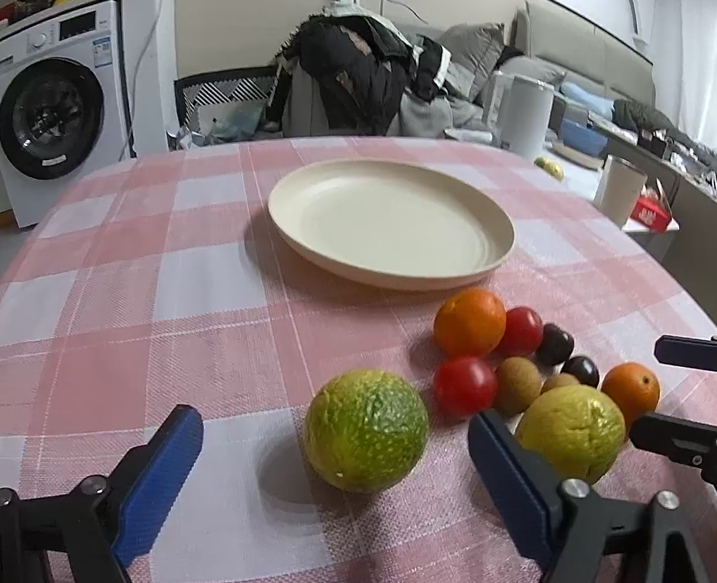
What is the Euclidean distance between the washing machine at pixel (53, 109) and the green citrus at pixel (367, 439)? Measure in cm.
~166.1 cm
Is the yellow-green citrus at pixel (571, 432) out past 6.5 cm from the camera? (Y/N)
Y
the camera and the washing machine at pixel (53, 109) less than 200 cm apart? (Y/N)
Y
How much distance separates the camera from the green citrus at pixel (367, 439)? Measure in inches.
Its depth is about 4.5 in.
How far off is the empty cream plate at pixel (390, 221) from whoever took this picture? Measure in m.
0.308 m from the camera.
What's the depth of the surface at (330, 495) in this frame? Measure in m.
The depth is 0.135 m.
